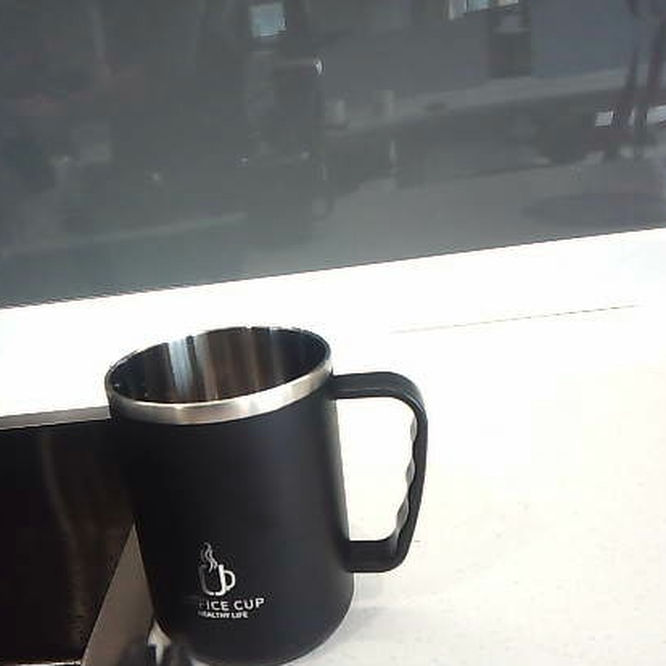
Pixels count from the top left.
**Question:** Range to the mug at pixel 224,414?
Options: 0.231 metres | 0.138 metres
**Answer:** 0.231 metres

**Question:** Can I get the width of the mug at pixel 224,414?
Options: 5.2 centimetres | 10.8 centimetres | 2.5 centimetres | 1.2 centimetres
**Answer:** 10.8 centimetres

